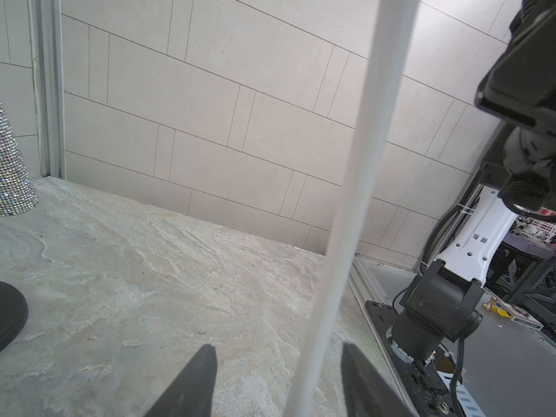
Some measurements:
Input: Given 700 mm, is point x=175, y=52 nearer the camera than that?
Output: Yes
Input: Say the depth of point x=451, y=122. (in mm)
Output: ~582 mm
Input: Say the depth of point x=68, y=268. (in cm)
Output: ~32.5 cm
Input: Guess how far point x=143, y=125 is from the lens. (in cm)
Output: ~54.5 cm
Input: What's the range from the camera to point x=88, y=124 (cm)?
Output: ~53.7 cm
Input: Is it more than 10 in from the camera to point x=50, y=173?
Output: Yes
